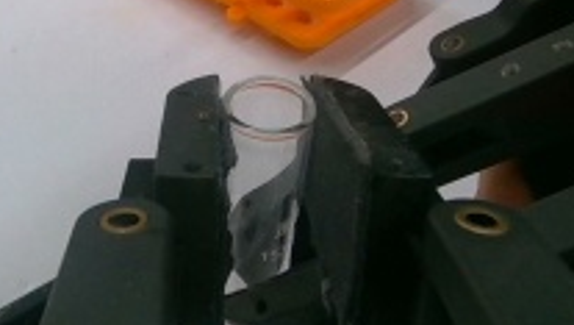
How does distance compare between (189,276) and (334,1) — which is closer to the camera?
(189,276)

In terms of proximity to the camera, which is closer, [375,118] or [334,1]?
[375,118]

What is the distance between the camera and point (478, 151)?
13.6cm

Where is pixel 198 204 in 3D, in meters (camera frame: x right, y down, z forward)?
(-0.012, 0.005, 0.079)

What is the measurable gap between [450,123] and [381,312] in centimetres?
5.5

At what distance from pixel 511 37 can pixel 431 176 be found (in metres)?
0.070

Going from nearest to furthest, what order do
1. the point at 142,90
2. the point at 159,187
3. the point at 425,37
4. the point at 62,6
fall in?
the point at 159,187 < the point at 142,90 < the point at 62,6 < the point at 425,37

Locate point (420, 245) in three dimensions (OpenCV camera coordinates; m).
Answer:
(0.017, 0.011, 0.082)

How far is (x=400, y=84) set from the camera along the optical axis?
342 millimetres

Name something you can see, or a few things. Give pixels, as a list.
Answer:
- clear tube [267,168]

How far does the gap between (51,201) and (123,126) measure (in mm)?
56

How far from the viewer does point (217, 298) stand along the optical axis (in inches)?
3.30

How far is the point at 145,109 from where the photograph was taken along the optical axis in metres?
0.299

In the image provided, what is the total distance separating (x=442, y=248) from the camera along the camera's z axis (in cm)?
7.4

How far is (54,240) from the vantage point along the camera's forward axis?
239 millimetres

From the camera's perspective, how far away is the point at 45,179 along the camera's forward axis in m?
0.259

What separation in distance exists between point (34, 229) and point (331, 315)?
182 mm

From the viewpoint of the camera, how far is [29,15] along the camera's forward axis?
0.340m
